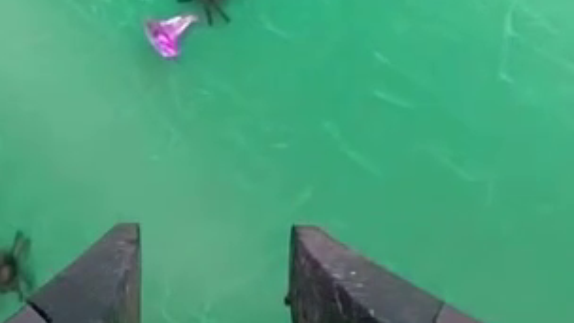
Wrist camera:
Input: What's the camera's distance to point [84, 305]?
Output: 7.1 centimetres
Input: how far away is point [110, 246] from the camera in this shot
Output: 9.2 centimetres
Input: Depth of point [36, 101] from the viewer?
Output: 27.0 centimetres
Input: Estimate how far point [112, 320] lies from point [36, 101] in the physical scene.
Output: 22.5 centimetres
